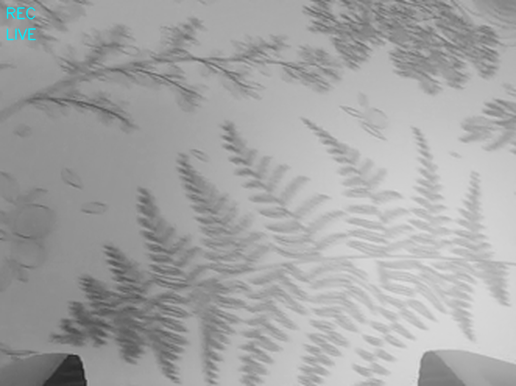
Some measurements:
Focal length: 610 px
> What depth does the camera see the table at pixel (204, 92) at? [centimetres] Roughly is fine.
It's roughly 21cm from the lens.
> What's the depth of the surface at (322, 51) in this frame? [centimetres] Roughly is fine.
23cm, roughly.
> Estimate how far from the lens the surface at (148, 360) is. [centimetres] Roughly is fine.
I'd say 19cm.
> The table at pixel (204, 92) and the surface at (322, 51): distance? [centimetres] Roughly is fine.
Straight line: 5cm.
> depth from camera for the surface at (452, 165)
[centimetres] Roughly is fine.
Roughly 23cm from the viewpoint.
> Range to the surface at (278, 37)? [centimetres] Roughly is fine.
Looks like 22cm.
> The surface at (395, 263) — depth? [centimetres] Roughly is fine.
22cm.
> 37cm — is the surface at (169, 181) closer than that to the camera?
Yes
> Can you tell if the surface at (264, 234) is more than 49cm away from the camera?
No
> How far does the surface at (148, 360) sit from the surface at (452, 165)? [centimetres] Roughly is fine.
~13cm
